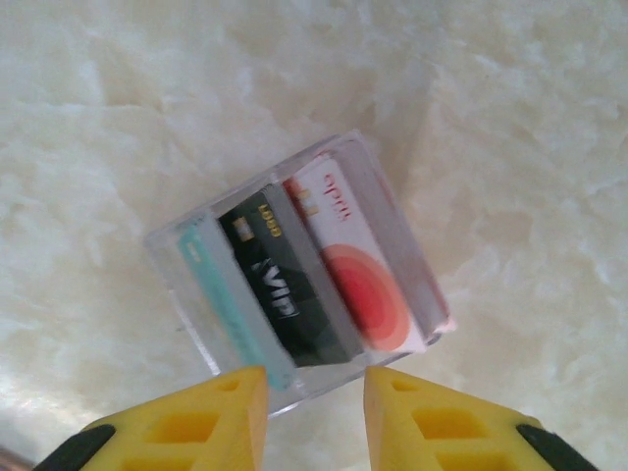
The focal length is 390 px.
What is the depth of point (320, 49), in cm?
22.8
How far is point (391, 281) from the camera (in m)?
0.15
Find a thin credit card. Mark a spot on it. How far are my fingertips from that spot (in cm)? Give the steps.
Where the fingertips would meet: pixel (316, 385), depth ≈ 9.3 cm
Thin credit card: pixel (278, 277), depth ≈ 18.0 cm
Forward = object depth − fingertip depth = 18.0 − 9.3 = 8.7 cm
Right of the fingertips ≈ -1.7 cm
Down from the fingertips ≈ -1.8 cm
Distance = √(forward² + right² + down²) = √(8.7² + (-1.7)² + (-1.8)²) = 9.0 cm
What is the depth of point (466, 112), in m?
0.24
